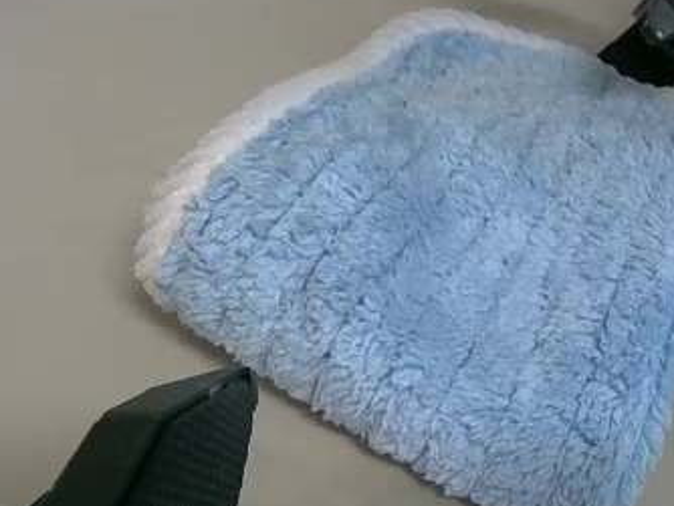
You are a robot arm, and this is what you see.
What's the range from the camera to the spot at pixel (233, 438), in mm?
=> 96 mm
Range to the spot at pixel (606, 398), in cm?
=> 14.4 cm
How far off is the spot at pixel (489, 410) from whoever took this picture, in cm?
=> 14.4 cm
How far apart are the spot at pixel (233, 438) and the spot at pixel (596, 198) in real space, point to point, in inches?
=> 5.0 in
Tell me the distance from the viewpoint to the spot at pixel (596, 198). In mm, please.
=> 191 mm
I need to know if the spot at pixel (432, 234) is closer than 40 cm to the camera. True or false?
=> true
